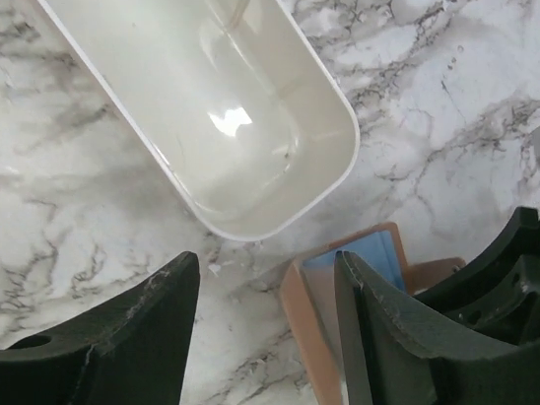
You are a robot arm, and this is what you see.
**What is the separation between the fingertips and the card holder at column 311, row 331? (Unit: centimeters) No need to be exact.**
Approximately 18 centimeters

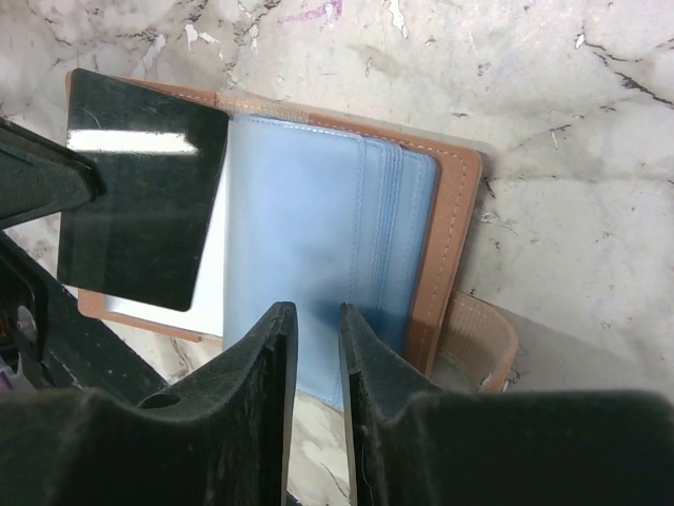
**What is the separation between the fingertips and the card holder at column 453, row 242? (Unit: centimeters) No need to be exact.**
Approximately 5 centimeters

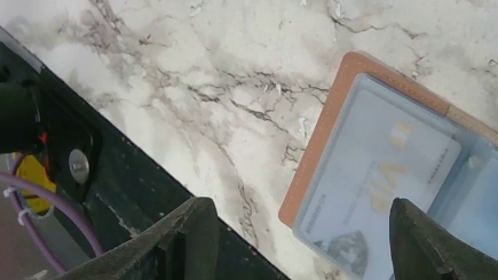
**What is the separation between the fingertips and the tan leather-look card holder at column 472, row 189? (Unit: centimeters) No need to be exact.**
Approximately 9 centimeters

